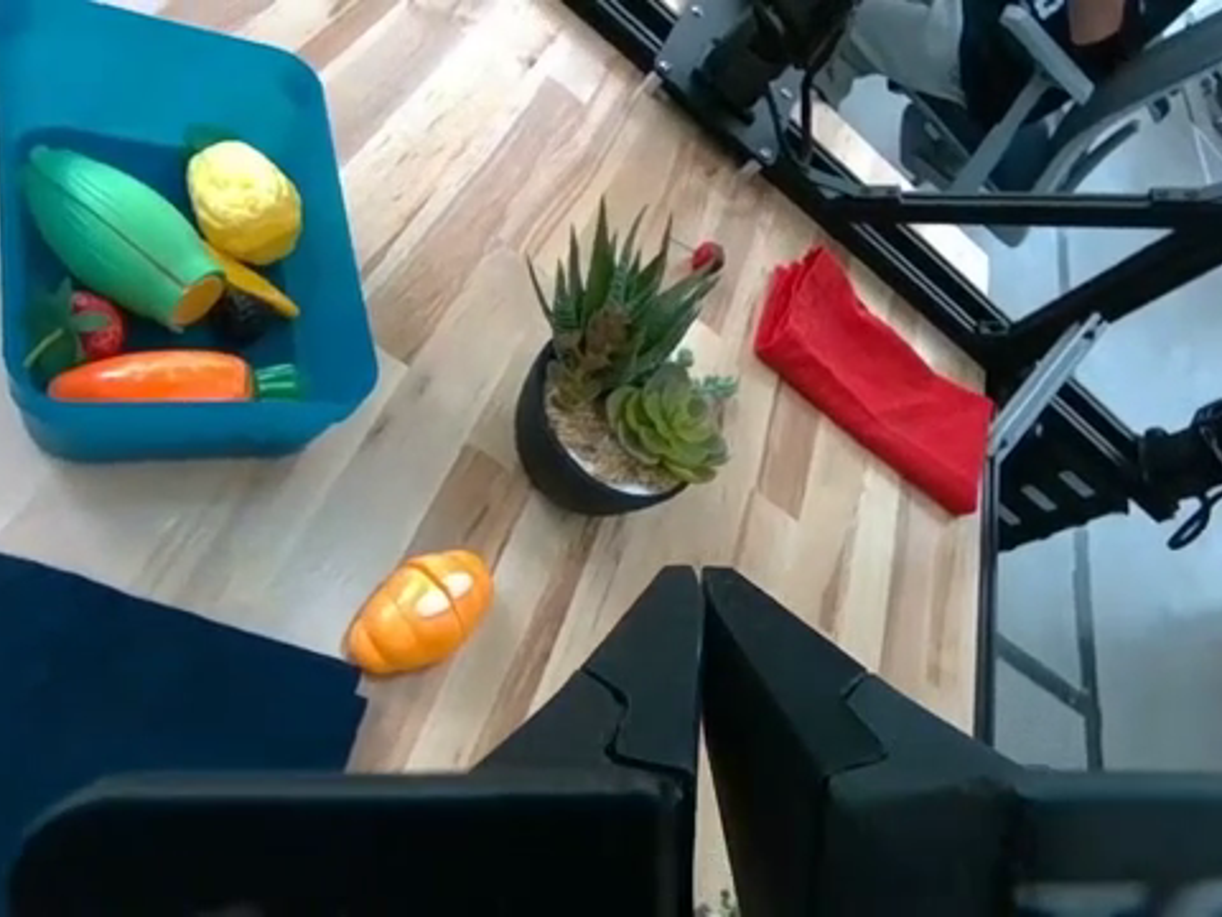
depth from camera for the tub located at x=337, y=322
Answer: Roughly 36.4 centimeters.
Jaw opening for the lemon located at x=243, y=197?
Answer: Roughly 4.4 centimeters.
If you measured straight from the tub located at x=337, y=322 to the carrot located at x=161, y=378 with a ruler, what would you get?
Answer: Roughly 7.5 centimeters.
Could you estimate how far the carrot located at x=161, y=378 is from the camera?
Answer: Roughly 31.9 centimeters.
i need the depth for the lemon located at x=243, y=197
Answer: Roughly 36.2 centimeters.
